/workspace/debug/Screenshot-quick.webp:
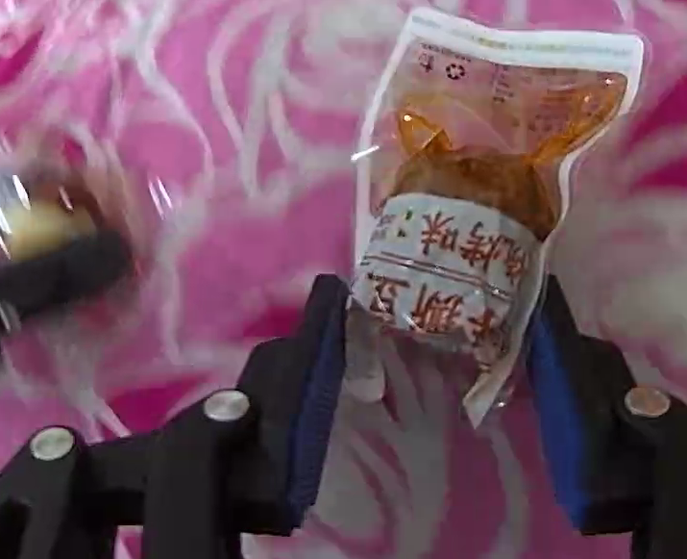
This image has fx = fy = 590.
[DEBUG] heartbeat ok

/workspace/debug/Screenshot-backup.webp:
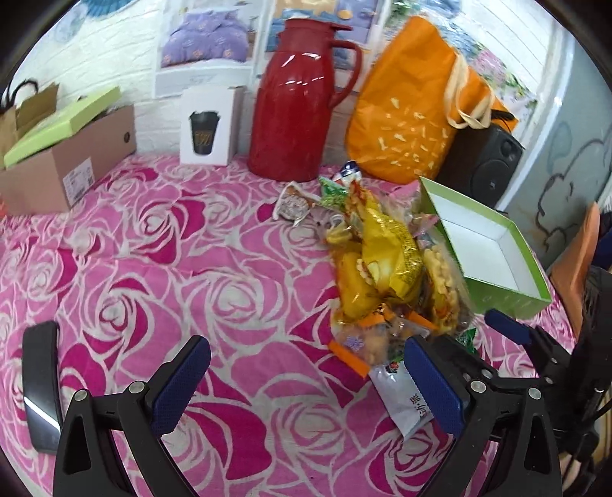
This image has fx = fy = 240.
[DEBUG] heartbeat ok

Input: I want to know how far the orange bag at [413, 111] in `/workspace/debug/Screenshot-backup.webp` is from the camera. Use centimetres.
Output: The distance from the camera to the orange bag at [413, 111] in `/workspace/debug/Screenshot-backup.webp` is 32.6 centimeters.
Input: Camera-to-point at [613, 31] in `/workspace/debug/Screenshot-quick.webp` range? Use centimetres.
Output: Along the camera's viewing axis, the point at [613, 31] in `/workspace/debug/Screenshot-quick.webp` is 14.0 centimeters out.
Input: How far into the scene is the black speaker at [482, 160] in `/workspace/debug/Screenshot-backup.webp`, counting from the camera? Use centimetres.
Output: In camera coordinates, the black speaker at [482, 160] in `/workspace/debug/Screenshot-backup.webp` has a depth of 32.3 centimeters.
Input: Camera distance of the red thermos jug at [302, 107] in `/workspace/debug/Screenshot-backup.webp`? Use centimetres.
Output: Along the camera's viewing axis, the red thermos jug at [302, 107] in `/workspace/debug/Screenshot-backup.webp` is 30.0 centimeters out.
